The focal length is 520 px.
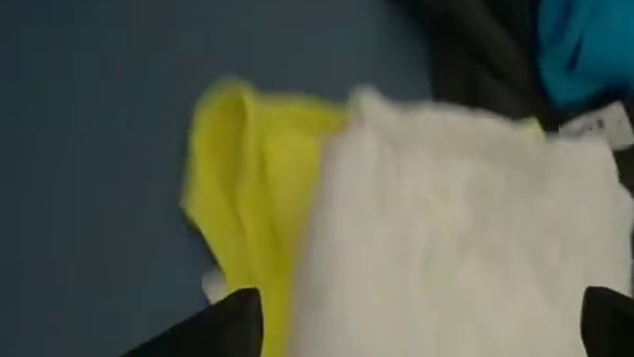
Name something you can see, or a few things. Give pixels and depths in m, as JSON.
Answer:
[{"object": "cloth", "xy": [461, 295], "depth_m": 0.247}]

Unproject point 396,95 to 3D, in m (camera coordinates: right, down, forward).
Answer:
(0.058, -0.060, 0.378)

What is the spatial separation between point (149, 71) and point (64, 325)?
0.150 meters

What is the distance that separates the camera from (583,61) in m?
0.420

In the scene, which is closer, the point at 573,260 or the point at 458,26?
the point at 573,260

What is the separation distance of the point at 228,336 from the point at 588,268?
0.747 feet

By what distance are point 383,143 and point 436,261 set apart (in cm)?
6.6

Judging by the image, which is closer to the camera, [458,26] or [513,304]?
[513,304]

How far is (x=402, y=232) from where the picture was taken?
253mm

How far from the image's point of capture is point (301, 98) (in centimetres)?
35.2

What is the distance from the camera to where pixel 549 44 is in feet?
1.413

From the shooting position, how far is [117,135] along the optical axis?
0.311m

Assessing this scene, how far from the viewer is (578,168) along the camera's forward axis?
0.882 feet

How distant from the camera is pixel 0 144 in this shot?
11.52 inches

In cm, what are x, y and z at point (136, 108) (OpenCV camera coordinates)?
(-10.2, -4.0, 31.8)

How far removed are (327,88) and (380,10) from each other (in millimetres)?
82

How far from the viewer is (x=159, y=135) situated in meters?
0.318

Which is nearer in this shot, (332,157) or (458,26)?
(332,157)
